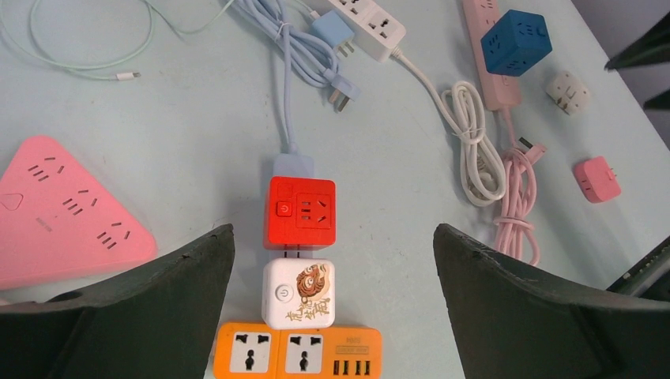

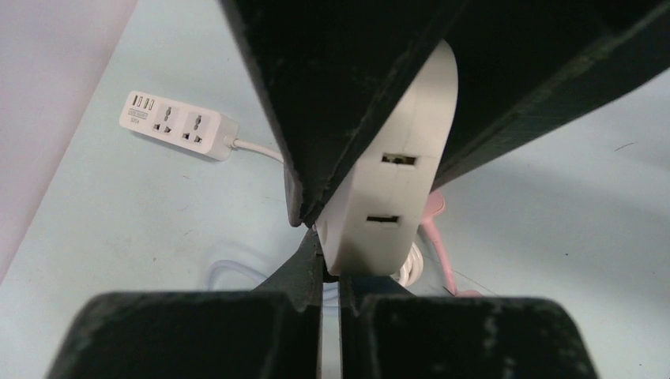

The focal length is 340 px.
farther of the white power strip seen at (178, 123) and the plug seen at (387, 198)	the white power strip
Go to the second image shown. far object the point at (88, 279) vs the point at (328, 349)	the point at (88, 279)
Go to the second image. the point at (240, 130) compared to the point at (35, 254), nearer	the point at (240, 130)
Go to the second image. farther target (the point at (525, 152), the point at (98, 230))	the point at (98, 230)
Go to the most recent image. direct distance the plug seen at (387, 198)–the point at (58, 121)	0.598 m
